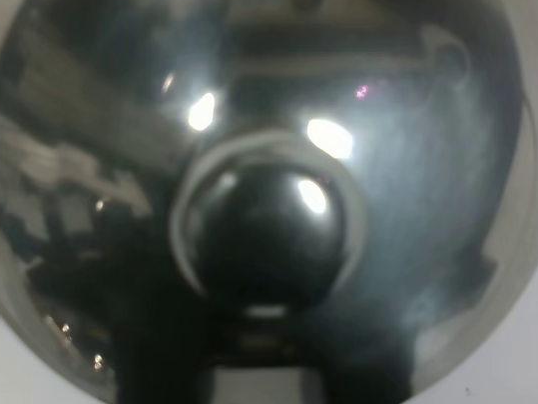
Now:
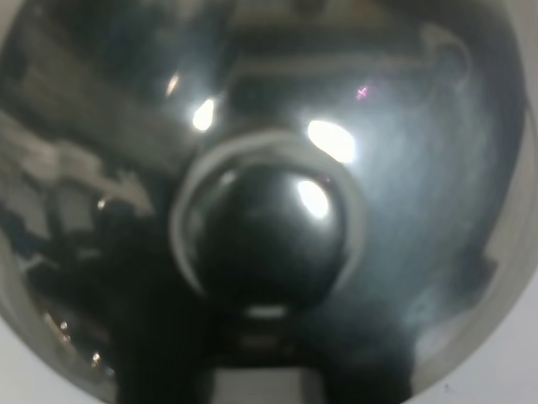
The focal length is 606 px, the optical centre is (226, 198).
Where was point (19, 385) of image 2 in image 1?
[31, 391]
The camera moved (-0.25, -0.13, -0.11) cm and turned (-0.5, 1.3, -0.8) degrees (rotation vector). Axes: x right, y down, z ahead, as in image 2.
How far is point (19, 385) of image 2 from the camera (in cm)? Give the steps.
Match in image 1: (31, 391)
Lens distortion: small
Without the rotation = (31, 391) rotated by (0.5, -1.3, 0.8) degrees = (14, 384)
Shift in x = 14 - 19 = -5 px, too small to triangulate
Depth by eye: about 30.4 cm
